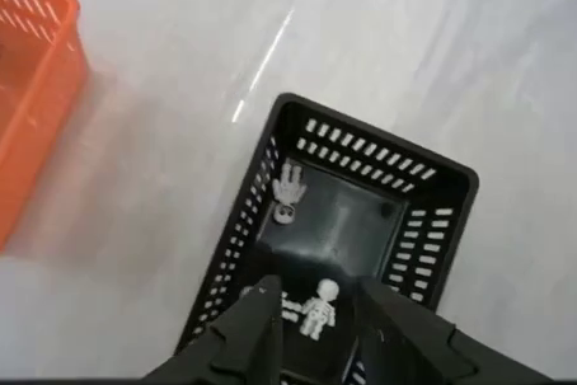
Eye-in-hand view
TCP correction for the orange tray at 27,104 (millimetres):
128 to the left and 42 up
the black tray at 420,181 separation from fingertips (millimetres):
143
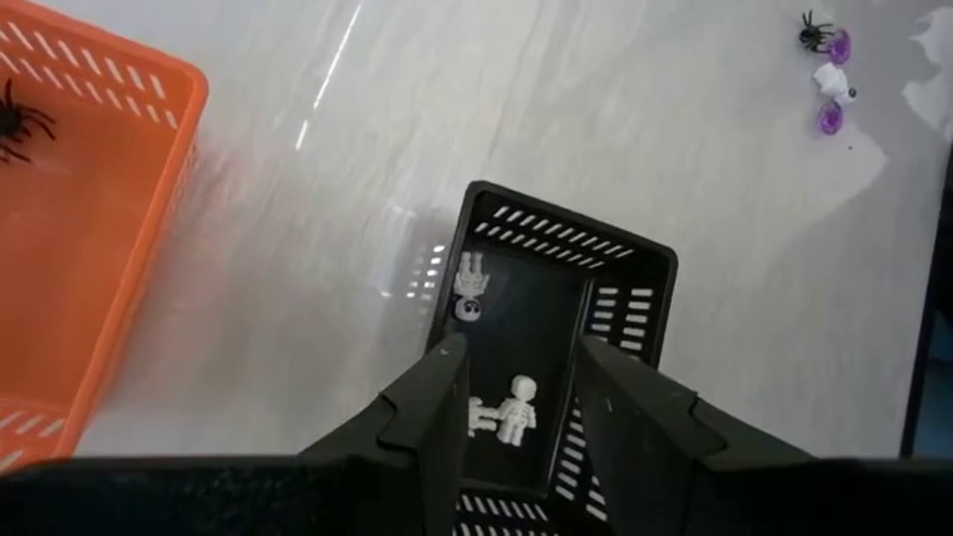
TCP correction for the orange tray at 90,224 (millimetres):
175 to the left and 6 up
the black tray at 626,304 separation from fingertips (millimetres):
157
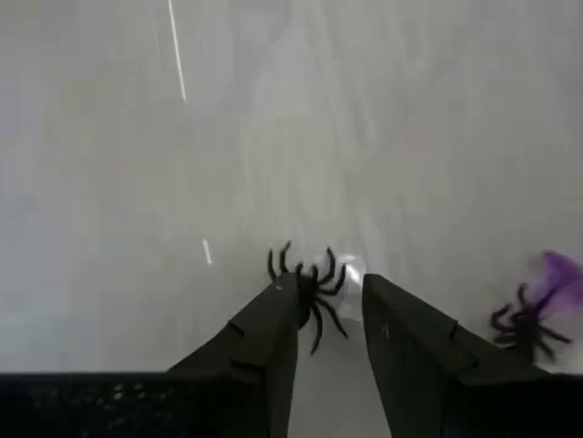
the black spider at 309,288 separation from fingertips (millimetres):
12
